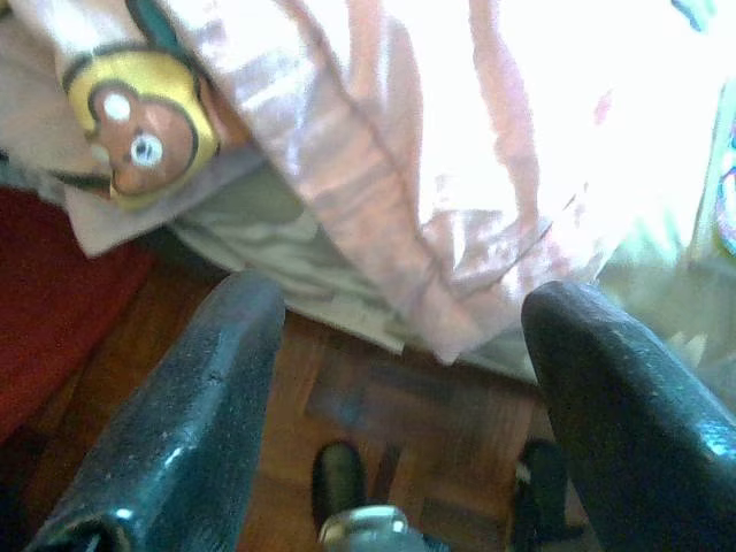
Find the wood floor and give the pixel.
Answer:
[380, 403]

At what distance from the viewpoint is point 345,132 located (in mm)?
234

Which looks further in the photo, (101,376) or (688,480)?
(101,376)

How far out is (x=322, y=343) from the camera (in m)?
0.665

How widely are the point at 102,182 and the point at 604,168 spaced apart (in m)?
0.273

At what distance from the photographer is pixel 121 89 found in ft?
0.623

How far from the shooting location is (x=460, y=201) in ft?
0.839

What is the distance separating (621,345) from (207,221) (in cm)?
30.4

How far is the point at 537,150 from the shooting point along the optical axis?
0.840 ft

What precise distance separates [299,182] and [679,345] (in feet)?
0.916

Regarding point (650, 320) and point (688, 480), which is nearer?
point (688, 480)

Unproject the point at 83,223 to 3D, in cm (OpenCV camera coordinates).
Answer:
(-16.3, -3.1, 26.2)

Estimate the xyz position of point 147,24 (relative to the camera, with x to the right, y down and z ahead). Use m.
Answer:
(-0.091, -0.104, 0.188)

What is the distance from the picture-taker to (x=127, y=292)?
59.4 centimetres

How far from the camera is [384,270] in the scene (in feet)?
0.935

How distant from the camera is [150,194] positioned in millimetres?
229

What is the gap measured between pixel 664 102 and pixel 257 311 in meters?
0.302

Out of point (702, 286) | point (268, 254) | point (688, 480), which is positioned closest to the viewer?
point (688, 480)
